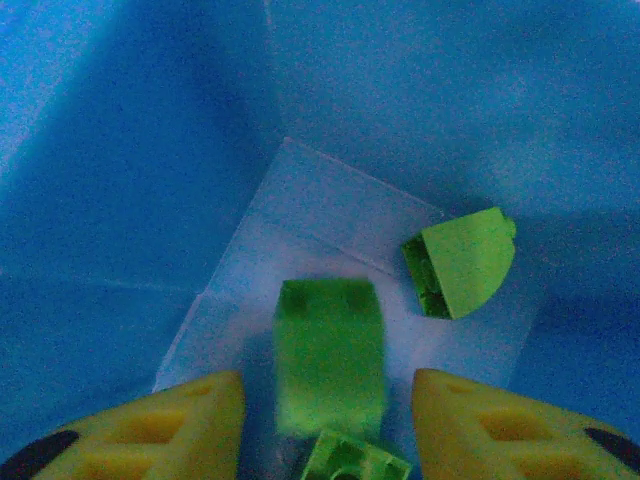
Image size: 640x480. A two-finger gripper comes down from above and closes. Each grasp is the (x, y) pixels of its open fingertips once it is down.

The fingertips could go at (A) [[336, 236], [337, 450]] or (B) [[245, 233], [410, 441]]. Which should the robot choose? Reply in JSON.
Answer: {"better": "A", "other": "blocked"}

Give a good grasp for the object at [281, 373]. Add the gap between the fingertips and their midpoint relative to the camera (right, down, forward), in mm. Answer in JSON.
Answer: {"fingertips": [[246, 340], [404, 339]], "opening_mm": 50, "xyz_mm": [1, 30, 124]}

